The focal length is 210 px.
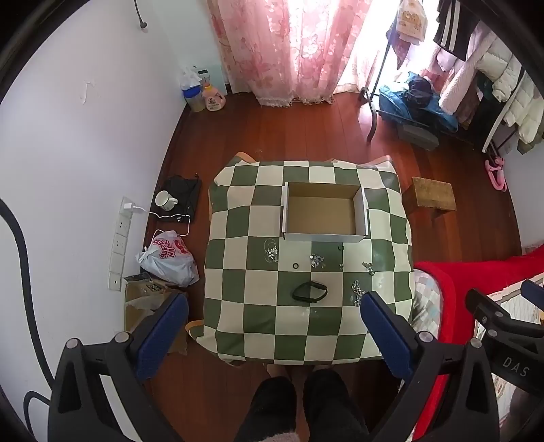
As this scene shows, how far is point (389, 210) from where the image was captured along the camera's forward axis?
507 millimetres

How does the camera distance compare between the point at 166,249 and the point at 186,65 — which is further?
the point at 186,65

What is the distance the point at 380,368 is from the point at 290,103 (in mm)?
1675

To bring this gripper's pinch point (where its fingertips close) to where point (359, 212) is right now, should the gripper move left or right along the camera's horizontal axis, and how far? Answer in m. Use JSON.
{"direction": "right", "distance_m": 0.197}

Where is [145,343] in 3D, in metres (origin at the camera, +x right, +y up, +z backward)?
(-0.054, -0.048, -0.067)

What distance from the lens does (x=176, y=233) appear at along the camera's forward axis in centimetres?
101.7

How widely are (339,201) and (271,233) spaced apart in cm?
18.9

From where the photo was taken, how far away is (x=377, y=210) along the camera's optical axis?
496mm

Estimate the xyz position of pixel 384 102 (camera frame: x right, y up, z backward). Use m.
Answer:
(0.706, 0.822, -0.999)

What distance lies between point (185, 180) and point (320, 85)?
40.82 inches

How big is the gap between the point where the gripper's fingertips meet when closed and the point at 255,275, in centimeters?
35.4

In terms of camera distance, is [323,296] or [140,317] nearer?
[323,296]

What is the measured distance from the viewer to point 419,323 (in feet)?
1.496

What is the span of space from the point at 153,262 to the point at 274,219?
0.632 metres

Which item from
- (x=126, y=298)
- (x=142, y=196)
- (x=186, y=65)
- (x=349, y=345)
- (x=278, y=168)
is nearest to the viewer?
(x=349, y=345)

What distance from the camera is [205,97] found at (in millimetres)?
1169

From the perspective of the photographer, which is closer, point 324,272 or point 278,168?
point 324,272

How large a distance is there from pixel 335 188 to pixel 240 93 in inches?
53.01

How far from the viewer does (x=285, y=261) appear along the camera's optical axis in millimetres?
478

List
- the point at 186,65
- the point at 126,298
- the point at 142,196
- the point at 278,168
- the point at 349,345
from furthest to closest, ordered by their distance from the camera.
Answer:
the point at 186,65, the point at 142,196, the point at 126,298, the point at 278,168, the point at 349,345

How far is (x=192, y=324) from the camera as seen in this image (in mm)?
572

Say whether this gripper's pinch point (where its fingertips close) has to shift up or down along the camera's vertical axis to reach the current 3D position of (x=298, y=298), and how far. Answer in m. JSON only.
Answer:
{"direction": "down", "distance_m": 0.114}

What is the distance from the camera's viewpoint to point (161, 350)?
0.256 ft

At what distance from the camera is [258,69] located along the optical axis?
3.203ft

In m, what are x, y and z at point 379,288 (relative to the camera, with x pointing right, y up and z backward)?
(0.256, -0.138, -0.441)

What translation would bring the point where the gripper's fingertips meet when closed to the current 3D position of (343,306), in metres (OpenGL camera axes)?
(0.161, -0.137, -0.308)

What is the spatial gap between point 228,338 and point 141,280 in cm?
56.3
